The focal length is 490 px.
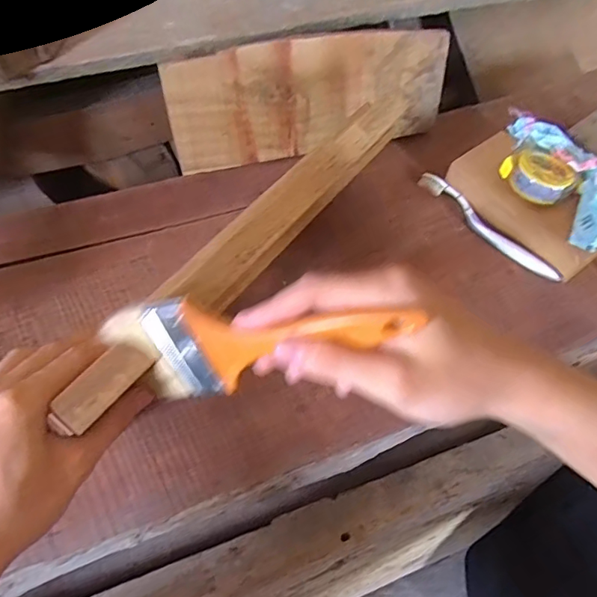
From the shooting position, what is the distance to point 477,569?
63.8cm

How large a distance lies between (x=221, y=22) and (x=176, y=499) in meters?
0.45

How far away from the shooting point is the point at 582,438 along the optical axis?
25.7cm

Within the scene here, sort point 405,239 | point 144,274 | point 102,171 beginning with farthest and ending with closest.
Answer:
point 102,171, point 405,239, point 144,274

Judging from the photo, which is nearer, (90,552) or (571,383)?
(571,383)

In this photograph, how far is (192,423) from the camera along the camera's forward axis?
0.40m

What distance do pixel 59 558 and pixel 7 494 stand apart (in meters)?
0.12

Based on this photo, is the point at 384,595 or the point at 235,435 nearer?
the point at 235,435

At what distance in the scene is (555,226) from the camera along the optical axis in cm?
49.9

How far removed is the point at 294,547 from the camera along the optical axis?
1.339 feet

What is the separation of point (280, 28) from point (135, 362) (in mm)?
406

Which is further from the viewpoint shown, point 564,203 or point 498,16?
point 498,16

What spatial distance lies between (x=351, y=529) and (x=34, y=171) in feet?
1.77

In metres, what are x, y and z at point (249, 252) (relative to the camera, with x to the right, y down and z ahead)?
(-0.035, -0.033, 0.351)

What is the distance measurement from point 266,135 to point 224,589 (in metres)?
0.43

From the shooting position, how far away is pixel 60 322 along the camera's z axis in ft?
1.43

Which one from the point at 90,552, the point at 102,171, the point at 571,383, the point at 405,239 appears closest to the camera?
the point at 571,383

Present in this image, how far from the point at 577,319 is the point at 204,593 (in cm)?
41.6

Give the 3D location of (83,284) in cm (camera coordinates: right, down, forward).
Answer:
(-20.1, -1.3, 45.8)

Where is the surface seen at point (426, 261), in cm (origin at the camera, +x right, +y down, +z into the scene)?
(13.6, -3.9, 51.9)

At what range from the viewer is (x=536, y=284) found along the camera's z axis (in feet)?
1.61

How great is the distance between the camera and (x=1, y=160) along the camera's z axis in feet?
1.86

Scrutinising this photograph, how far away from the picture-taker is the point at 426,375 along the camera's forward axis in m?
0.25
